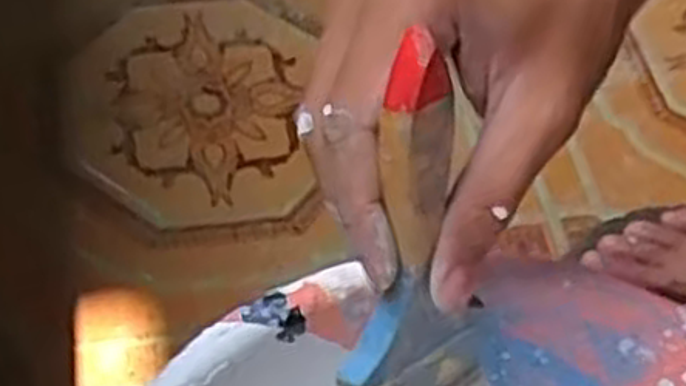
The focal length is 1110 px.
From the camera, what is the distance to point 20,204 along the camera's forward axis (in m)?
0.648

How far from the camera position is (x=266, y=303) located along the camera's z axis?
16.08 inches

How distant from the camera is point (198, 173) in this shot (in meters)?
0.687

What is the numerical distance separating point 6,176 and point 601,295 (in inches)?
14.86

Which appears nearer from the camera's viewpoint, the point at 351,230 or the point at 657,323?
the point at 351,230

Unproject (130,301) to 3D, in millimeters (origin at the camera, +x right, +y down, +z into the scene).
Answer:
(-121, 62, 621)

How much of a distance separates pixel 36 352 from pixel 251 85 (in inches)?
9.18

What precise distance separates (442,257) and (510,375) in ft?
0.482

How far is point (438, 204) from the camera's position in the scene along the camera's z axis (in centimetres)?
32.5

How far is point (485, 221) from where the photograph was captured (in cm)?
33.2

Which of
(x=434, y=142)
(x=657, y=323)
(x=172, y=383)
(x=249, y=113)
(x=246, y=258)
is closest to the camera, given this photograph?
(x=434, y=142)

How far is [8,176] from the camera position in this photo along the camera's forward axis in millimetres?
653

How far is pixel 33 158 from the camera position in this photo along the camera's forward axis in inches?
26.03

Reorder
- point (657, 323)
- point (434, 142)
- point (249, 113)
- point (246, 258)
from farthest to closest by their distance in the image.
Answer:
1. point (249, 113)
2. point (246, 258)
3. point (657, 323)
4. point (434, 142)

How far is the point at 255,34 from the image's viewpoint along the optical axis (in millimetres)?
766

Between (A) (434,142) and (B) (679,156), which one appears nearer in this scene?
(A) (434,142)

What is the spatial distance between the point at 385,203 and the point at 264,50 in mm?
447

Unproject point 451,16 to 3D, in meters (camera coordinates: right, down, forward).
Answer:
(0.031, -0.051, 0.319)

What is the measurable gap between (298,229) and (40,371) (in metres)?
0.174

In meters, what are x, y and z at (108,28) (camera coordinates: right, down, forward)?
(-0.163, -0.115, 0.762)

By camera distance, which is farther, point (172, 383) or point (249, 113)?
point (249, 113)

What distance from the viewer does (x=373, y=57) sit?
313 mm

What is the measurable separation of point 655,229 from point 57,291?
1.149ft
